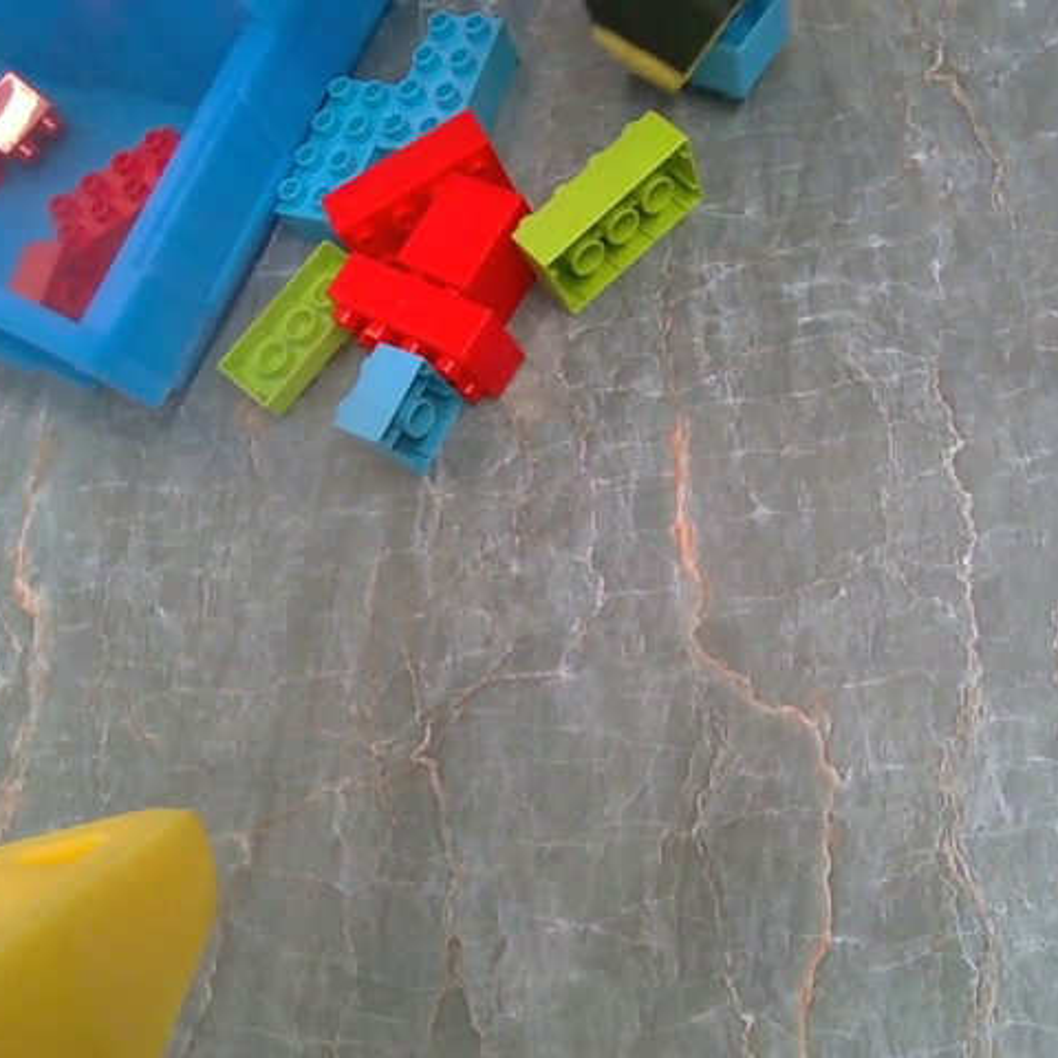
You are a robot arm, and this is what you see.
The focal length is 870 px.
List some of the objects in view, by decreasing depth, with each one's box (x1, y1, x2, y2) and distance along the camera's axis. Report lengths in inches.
- red toy brick: [51, 128, 179, 249], 13.8 in
- blue toy brick: [276, 11, 518, 242], 12.9 in
- green toy brick: [218, 242, 350, 414], 12.6 in
- red toy brick: [322, 110, 514, 260], 12.0 in
- green toy brick: [514, 112, 701, 313], 11.5 in
- red toy brick: [395, 174, 536, 324], 11.4 in
- red toy brick: [328, 256, 522, 401], 11.0 in
- blue toy brick: [335, 346, 463, 474], 11.0 in

